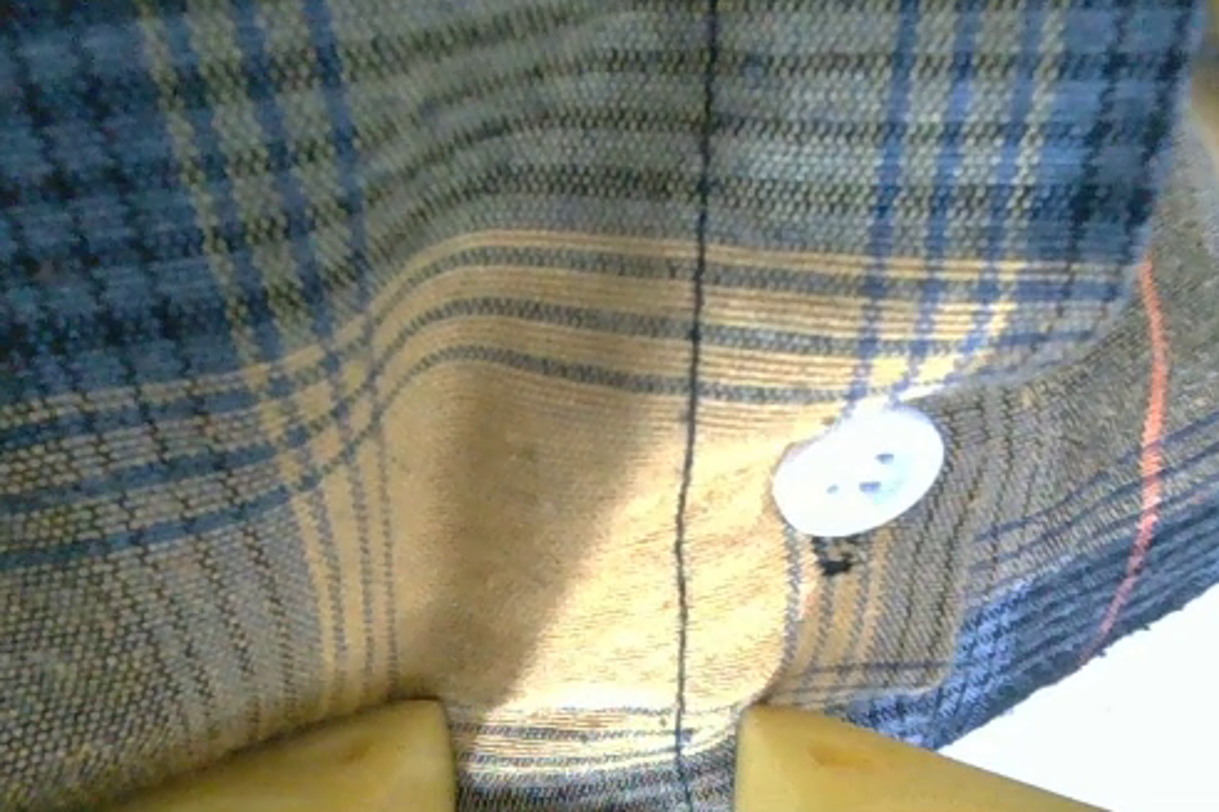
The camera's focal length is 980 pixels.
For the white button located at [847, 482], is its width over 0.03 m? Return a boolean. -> False
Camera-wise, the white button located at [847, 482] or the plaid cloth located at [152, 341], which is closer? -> plaid cloth
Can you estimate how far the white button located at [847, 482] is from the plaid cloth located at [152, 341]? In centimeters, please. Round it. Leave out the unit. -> 6
